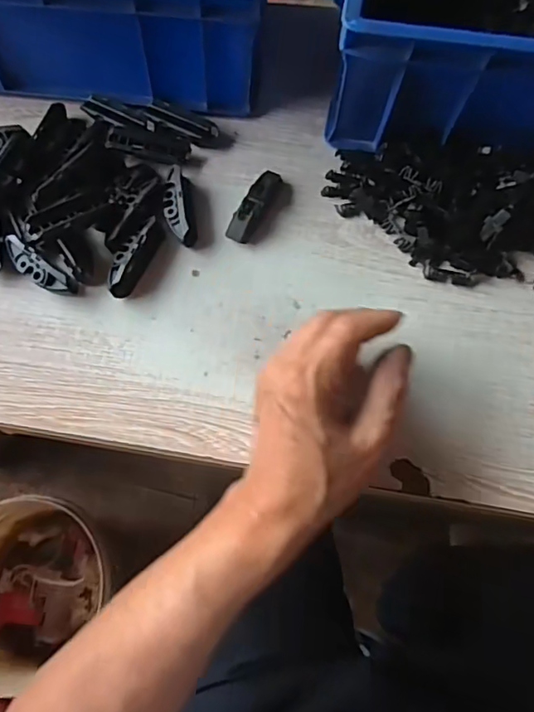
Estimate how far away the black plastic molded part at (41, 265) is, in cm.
42.0
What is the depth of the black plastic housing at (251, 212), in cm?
44.1
